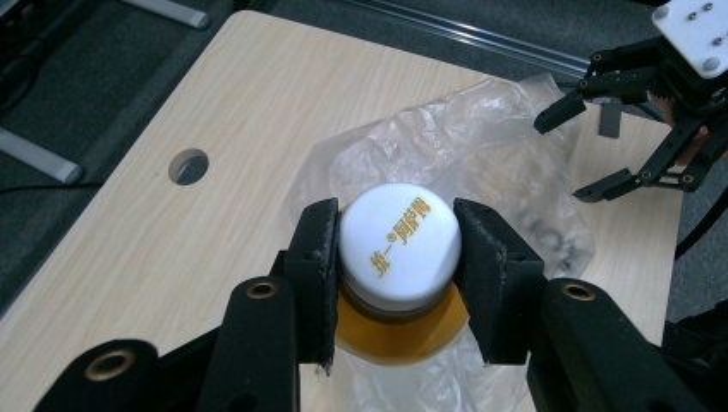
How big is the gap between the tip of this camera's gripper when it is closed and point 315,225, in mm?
33

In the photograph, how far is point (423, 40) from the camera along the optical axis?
1.368 metres

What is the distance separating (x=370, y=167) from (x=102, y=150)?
51.57 inches

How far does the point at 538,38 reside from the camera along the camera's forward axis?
132.8 centimetres

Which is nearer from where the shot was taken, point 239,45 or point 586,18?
point 239,45

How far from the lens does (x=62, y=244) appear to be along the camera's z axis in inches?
16.30

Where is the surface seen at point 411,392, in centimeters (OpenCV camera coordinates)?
(4.2, 16.6, 33.1)

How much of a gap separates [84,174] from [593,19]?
6.164ft

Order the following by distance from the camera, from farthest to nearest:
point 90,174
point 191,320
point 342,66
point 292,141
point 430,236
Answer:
1. point 90,174
2. point 342,66
3. point 292,141
4. point 191,320
5. point 430,236

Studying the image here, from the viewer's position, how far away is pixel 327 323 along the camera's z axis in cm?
7.6

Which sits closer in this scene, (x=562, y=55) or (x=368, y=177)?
(x=368, y=177)

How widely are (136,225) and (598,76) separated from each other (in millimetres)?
474

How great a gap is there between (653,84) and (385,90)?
0.908ft

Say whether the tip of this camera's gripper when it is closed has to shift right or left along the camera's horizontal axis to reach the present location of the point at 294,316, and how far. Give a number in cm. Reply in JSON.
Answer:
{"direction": "left", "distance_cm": 2.1}

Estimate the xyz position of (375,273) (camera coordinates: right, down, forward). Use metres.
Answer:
(0.003, 0.016, 0.088)

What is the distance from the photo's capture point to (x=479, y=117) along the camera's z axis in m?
0.396

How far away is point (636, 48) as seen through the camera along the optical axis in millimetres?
272

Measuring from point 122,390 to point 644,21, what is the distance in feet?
5.843

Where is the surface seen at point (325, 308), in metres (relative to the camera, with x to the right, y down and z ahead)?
(-0.008, 0.021, 0.075)

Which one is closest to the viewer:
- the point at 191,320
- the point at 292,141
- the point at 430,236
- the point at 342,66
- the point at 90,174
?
the point at 430,236

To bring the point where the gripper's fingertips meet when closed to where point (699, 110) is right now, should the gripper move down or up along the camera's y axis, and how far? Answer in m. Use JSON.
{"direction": "up", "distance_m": 0.070}

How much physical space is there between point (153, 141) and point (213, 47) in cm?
16.0

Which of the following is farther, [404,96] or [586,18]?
[586,18]

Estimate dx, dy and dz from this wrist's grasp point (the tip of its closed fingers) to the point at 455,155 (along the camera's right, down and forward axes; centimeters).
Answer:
(9.0, -6.3, 29.2)

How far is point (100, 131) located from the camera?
1330mm

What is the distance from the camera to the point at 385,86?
0.468 metres

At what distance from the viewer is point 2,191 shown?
126.0 cm
